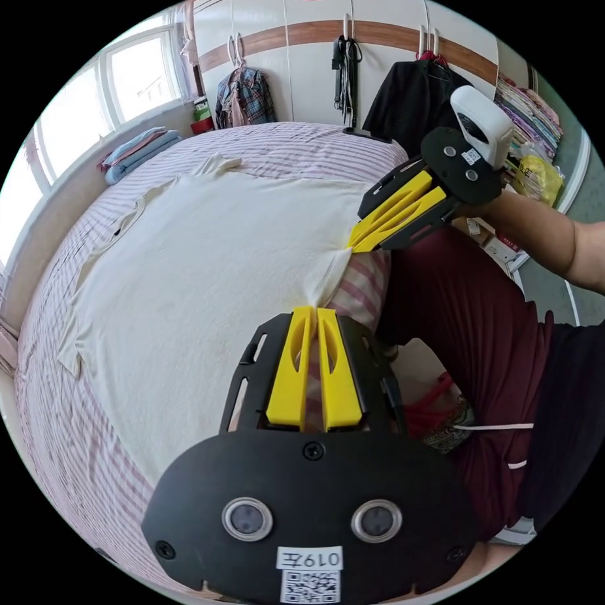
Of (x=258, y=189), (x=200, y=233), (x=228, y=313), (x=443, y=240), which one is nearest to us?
(x=228, y=313)

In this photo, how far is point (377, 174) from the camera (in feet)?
1.522

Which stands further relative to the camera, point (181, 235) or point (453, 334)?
point (181, 235)

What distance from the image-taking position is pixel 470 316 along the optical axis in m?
0.284

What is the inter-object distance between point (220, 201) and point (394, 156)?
0.670 meters

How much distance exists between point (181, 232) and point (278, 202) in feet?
0.812

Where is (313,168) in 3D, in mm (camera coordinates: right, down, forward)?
(33, -413, 481)

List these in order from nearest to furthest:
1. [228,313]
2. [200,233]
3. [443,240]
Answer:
[228,313]
[443,240]
[200,233]

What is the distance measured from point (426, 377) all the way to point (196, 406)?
116.3 cm

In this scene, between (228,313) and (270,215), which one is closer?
(228,313)

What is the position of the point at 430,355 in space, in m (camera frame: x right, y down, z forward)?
(0.796, 0.326, 0.946)

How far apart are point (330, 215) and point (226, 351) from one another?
1.024ft

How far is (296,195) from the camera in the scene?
0.396 metres

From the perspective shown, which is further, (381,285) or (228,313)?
(381,285)

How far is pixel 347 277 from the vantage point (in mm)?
289

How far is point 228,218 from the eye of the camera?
37.9cm

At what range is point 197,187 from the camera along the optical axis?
49.4 centimetres

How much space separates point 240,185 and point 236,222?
19.0 cm

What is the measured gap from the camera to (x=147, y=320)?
0.896ft

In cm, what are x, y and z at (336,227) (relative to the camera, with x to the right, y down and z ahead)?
(6.2, -14.0, 32.6)

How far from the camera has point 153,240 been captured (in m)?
0.386

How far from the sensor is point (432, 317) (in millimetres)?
361

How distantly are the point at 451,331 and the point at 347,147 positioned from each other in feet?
2.433
